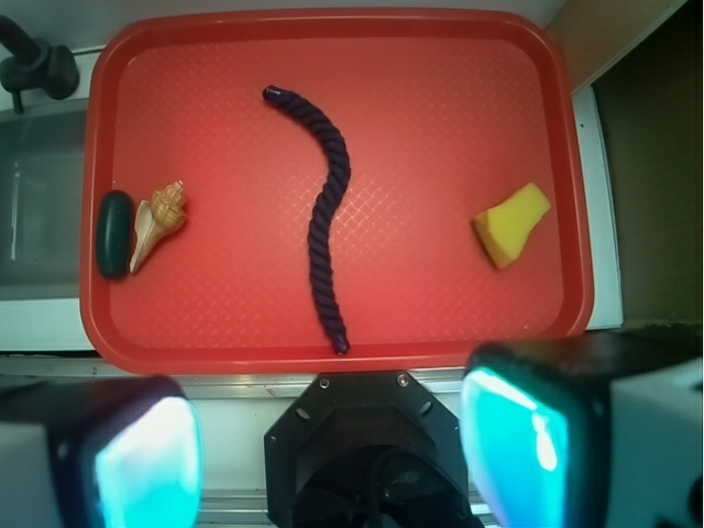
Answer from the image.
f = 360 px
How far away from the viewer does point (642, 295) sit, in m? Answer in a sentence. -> In this image, the depth of point (642, 295) is roughly 0.290 metres.
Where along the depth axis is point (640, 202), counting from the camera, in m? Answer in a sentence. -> In camera coordinates, point (640, 202) has a depth of 0.290 metres.
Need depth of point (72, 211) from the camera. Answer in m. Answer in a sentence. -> From the viewpoint of this photo, point (72, 211) is 0.318 metres away.
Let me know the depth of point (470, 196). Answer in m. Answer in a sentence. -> Point (470, 196) sits 0.312 metres from the camera.
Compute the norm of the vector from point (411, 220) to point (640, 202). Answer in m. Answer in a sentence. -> Taking depth into account, point (411, 220) and point (640, 202) are 0.198 metres apart.
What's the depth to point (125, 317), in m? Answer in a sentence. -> Point (125, 317) lies at roughly 0.301 metres from the camera.
